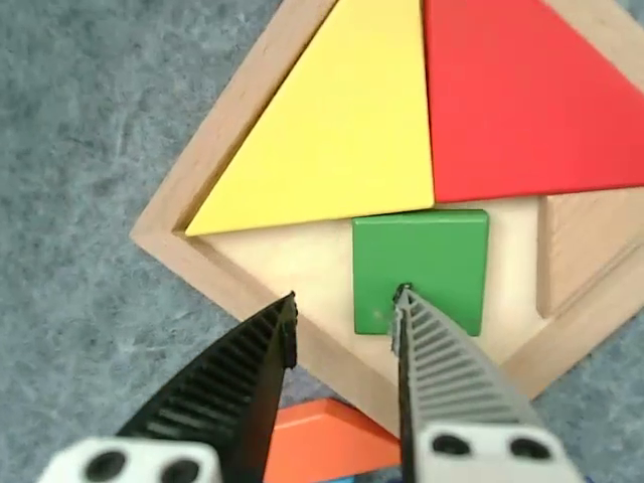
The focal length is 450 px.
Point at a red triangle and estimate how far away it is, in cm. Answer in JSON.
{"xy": [524, 100], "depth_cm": 10.9}
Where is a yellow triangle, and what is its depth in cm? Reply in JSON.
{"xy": [342, 132], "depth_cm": 11.5}
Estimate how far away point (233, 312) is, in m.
0.14
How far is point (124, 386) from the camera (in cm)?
15.9
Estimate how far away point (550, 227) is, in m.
0.12
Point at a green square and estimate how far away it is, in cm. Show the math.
Location: (421, 267)
Edges: (353, 272), (485, 272)
Apparent span = 485 − 353 = 132 px
Real span ≈ 3.6 cm
Depth = focal length × real span ÷ apparent span = 450 × 3.6 ÷ 132 = 12.3 cm
